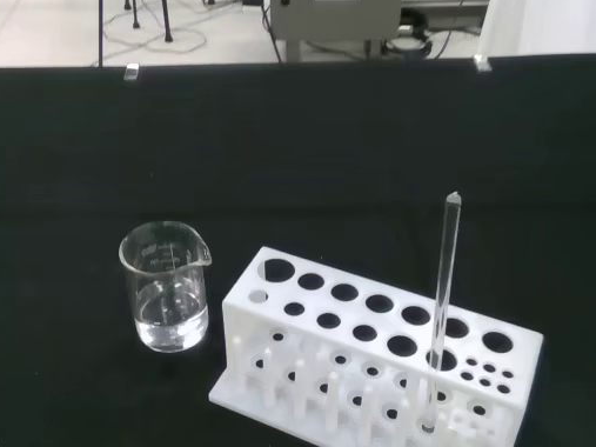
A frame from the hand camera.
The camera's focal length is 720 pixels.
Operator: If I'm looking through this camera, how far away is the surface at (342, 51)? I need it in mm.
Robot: approx. 2594 millimetres
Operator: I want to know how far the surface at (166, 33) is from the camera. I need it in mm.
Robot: approx. 2719 millimetres
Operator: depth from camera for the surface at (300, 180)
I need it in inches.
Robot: approx. 32.1 inches
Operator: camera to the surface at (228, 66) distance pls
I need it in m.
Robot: approx. 1.023 metres
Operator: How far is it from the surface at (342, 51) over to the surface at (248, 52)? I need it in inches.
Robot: approx. 13.8 inches
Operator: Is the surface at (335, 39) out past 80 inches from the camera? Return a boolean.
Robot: true
